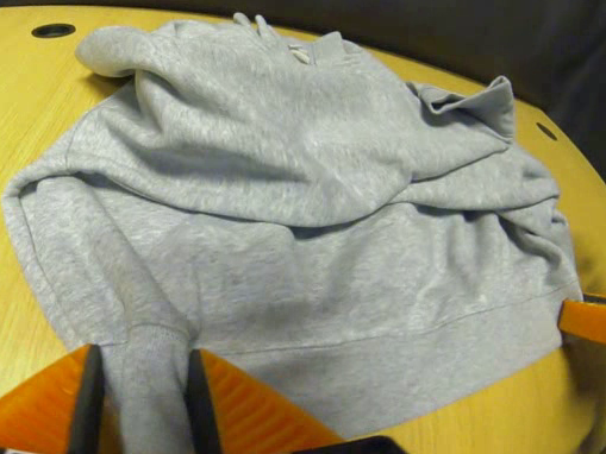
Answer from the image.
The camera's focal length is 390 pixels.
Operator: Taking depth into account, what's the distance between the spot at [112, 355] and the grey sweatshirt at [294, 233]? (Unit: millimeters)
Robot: 121 millimetres
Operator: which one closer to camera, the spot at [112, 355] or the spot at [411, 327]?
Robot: The spot at [112, 355]
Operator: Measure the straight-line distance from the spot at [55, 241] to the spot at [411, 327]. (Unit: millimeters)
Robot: 191 millimetres
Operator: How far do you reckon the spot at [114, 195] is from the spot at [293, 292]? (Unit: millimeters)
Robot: 112 millimetres
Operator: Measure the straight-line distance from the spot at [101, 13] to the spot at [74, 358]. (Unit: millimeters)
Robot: 518 millimetres
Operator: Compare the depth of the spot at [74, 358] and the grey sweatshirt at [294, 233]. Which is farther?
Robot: The grey sweatshirt at [294, 233]
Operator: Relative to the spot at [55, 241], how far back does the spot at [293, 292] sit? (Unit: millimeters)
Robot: 38 millimetres
